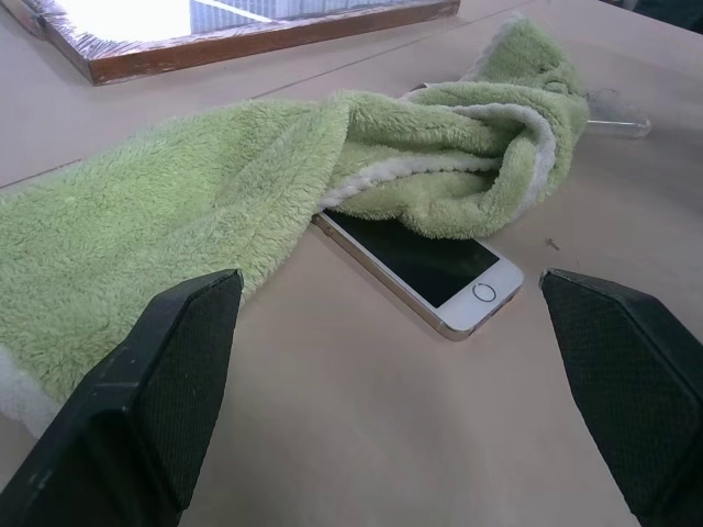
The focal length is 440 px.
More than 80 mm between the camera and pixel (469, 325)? Yes
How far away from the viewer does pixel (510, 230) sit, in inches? 8.0
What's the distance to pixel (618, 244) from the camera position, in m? 0.212
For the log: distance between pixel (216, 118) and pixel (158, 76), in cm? 10.8
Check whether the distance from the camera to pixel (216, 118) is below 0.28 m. Yes
